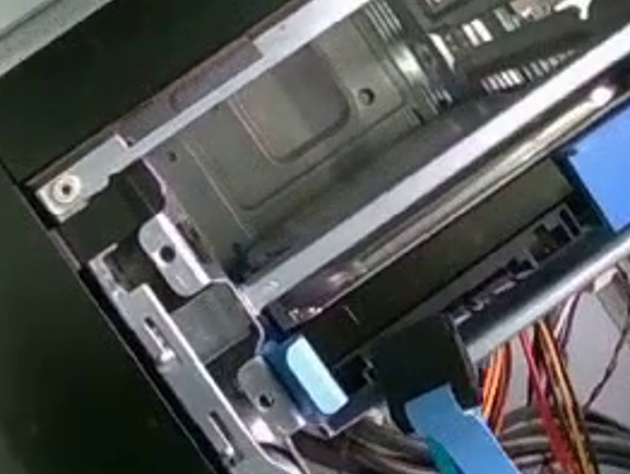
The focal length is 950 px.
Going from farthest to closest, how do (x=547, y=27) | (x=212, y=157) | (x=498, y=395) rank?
(x=212, y=157)
(x=498, y=395)
(x=547, y=27)

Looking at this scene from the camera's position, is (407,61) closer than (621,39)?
No

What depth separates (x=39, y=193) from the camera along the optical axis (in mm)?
180

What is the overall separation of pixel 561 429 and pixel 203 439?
0.15m

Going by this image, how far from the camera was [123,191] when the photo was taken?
0.18m

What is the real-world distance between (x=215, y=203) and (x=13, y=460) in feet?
0.60

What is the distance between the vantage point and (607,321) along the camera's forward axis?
375 millimetres

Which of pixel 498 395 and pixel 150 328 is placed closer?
pixel 150 328

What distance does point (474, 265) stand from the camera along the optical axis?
0.21 meters

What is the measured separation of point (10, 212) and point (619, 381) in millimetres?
273

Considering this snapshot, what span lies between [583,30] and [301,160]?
0.13m

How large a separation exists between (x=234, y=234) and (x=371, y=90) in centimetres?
7.4

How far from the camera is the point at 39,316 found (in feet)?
0.58

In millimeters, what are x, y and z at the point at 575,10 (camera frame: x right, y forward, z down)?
(66, 250, -58)

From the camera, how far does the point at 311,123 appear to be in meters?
0.36

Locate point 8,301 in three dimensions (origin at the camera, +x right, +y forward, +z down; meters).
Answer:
(-0.058, 0.175, 0.012)

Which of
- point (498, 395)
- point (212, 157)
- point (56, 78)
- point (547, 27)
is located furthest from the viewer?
point (212, 157)

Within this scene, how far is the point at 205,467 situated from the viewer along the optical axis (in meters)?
0.18

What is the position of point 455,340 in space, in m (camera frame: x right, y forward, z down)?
(0.022, 0.158, 0.016)

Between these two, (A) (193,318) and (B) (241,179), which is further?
(B) (241,179)

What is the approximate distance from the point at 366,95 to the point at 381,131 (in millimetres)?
15

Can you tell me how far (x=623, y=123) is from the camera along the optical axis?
0.21 m

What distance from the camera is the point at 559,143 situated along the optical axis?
211 mm
